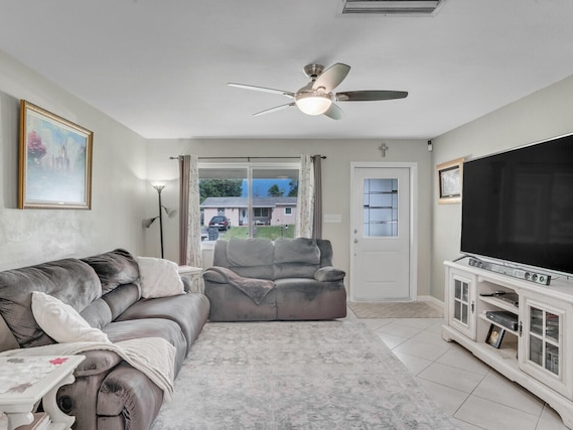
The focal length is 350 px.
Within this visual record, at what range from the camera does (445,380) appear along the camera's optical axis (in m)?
2.76

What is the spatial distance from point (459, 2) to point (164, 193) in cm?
427

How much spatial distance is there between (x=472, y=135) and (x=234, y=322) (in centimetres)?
350

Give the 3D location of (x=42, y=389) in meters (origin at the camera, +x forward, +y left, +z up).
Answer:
(1.33, 0.93, -0.66)

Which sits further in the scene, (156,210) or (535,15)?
(156,210)

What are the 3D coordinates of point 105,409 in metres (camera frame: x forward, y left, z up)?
(1.67, 0.86, -0.92)

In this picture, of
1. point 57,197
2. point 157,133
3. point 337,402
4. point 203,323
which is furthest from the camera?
point 157,133

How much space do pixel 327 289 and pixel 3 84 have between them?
345 cm

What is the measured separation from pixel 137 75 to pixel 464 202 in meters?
3.22

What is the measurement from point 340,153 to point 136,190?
9.50ft

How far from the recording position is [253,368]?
113 inches

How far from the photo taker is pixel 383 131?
471 centimetres

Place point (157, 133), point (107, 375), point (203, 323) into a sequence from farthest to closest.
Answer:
point (157, 133) > point (203, 323) > point (107, 375)

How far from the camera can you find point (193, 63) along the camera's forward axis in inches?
99.0

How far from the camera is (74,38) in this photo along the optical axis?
213 centimetres

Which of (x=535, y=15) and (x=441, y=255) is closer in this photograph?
(x=535, y=15)

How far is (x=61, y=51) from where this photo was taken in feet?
7.57

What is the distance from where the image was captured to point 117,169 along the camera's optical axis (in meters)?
4.07

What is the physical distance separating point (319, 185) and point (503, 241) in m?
2.54

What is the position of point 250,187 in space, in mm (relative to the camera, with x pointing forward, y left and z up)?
(5238, 539, 403)

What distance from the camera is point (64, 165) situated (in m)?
2.92

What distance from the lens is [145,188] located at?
16.5ft

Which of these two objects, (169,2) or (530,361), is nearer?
(169,2)
